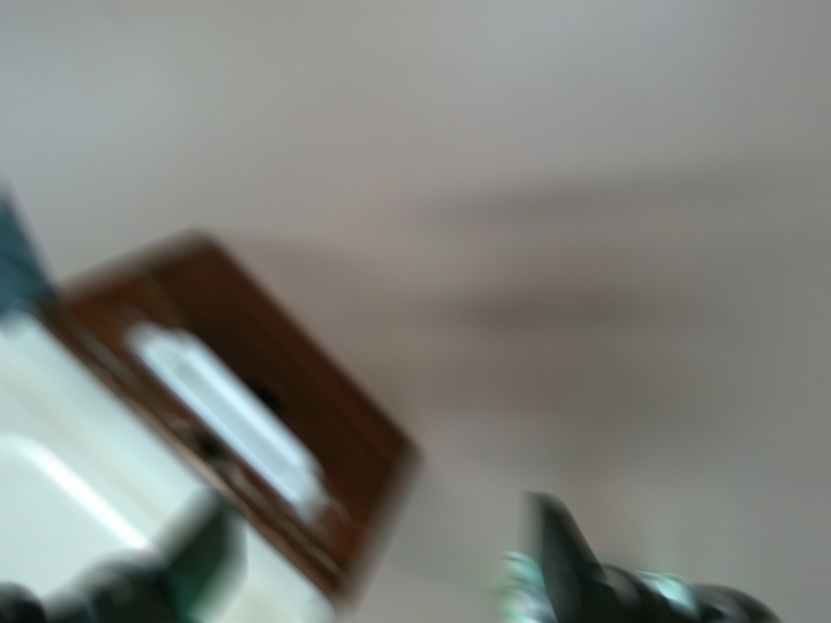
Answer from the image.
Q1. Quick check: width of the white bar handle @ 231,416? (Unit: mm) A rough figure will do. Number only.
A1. 45

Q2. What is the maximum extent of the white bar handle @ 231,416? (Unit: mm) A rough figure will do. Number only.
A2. 208

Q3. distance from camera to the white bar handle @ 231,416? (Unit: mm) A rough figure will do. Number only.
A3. 438

